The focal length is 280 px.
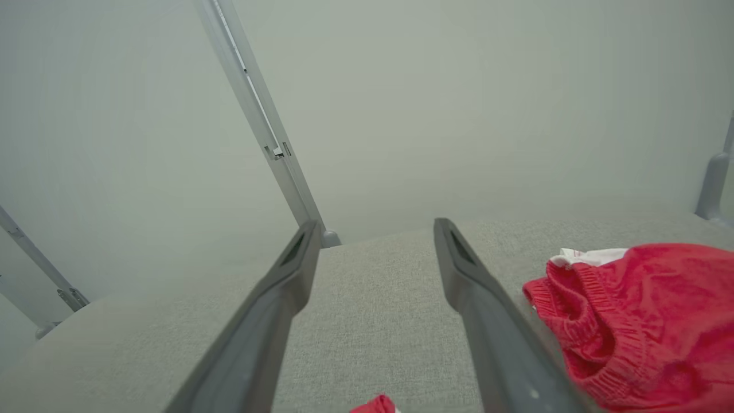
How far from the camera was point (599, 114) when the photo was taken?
22.87 inches

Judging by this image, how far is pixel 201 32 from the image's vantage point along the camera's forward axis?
1.951ft

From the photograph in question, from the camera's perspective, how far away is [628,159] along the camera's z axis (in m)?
0.612

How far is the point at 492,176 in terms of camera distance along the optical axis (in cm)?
66.8

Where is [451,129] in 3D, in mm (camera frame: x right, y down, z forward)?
(188, -169, 629)

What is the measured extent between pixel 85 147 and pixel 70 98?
0.130 meters

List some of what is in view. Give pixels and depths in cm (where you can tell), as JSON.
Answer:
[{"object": "small red scrap", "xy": [375, 404]}, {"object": "post", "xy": [264, 132], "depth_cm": 68.6}]

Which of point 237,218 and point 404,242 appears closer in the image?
point 404,242

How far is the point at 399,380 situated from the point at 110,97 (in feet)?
2.972

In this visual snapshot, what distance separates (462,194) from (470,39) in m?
0.337

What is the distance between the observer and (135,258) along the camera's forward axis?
92.7 centimetres

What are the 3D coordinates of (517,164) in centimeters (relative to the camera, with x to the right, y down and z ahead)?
(34.8, -9.4, 64.7)

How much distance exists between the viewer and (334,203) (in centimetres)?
75.9

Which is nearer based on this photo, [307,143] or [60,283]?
[307,143]

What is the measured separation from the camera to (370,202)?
2.432 ft

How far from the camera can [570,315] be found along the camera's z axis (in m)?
0.220

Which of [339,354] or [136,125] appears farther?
[136,125]

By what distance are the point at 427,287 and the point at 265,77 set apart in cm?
57.0
